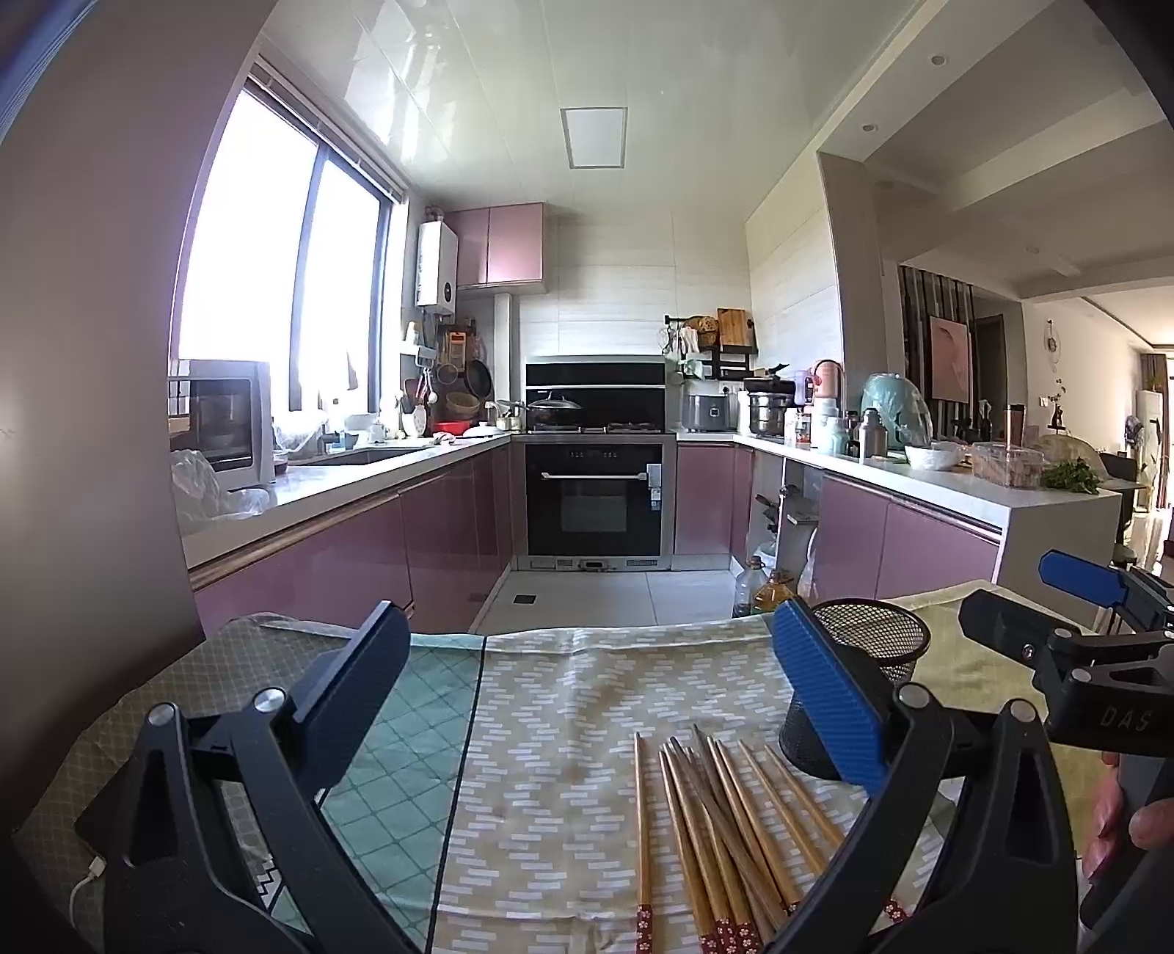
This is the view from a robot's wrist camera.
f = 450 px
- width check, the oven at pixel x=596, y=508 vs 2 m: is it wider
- No
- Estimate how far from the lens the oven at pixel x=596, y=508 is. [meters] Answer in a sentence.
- The camera is 2.49 m from the oven at pixel x=596, y=508.
